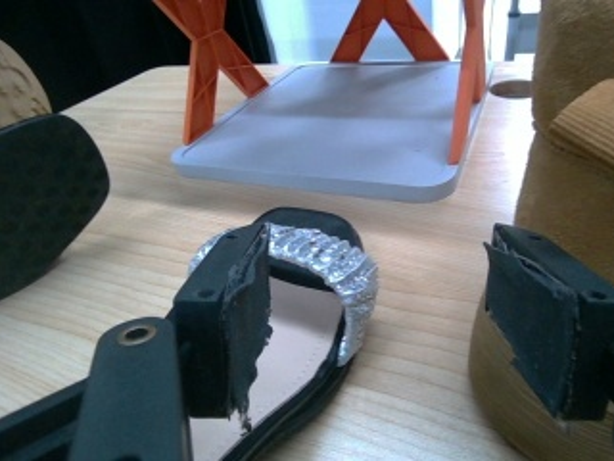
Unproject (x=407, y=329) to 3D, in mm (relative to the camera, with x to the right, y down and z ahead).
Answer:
(48, 47, 194)

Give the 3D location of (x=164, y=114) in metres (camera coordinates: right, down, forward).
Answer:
(-0.163, -0.134, 0.494)

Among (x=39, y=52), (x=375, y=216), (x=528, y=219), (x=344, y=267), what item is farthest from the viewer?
(x=39, y=52)

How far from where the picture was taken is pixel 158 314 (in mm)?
236

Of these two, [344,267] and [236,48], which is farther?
[236,48]

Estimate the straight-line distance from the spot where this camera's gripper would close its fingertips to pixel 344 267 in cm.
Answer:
6.0

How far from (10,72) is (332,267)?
0.435m

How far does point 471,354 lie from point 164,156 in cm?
33.3

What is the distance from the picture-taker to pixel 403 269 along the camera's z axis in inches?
8.86

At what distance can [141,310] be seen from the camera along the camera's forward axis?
24.0 centimetres

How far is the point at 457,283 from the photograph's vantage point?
0.210 m

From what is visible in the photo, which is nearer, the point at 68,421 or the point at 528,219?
the point at 68,421

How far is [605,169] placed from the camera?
0.095m

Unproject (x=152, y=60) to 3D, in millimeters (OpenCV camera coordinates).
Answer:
(-521, -579, 1462)

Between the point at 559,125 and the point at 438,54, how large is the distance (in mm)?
431

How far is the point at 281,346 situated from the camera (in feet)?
0.594

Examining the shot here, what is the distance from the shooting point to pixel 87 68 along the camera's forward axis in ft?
4.336

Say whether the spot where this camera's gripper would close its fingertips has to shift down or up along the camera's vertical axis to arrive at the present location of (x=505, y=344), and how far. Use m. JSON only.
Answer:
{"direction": "down", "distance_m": 0.030}

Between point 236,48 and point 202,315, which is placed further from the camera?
point 236,48

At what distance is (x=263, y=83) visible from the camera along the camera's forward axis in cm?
47.1

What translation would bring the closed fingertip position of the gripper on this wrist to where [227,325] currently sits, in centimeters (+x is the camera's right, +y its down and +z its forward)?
(-3.2, 1.0, -3.9)

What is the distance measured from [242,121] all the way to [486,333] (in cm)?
32.7

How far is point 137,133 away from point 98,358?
0.441 metres

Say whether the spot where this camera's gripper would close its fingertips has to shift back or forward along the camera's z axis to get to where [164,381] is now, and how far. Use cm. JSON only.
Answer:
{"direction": "back", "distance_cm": 5.3}

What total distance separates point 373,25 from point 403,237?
318 millimetres

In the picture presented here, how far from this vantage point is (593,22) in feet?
0.274

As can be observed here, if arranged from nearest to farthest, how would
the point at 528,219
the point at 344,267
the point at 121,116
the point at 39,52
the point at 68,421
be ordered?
the point at 68,421, the point at 528,219, the point at 344,267, the point at 121,116, the point at 39,52
